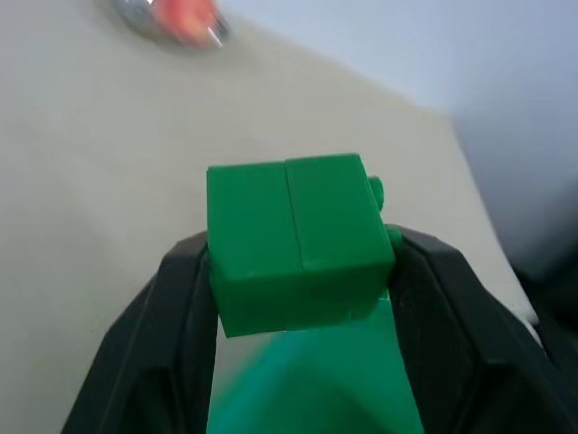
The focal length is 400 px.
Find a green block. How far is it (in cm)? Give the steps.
Pixel: (303, 256)
Opposite edges: (210, 252), (387, 235)
Span in pixels = √((387 − 210)² + (252 − 235)²) = 178 px
Physical span ≈ 3.8 cm
Depth = focal length × physical span / span in pixels = 400 × 3.8 / 178 = 8.5 cm
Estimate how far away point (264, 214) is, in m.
0.09
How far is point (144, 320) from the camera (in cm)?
6.4
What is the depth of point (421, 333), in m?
0.07
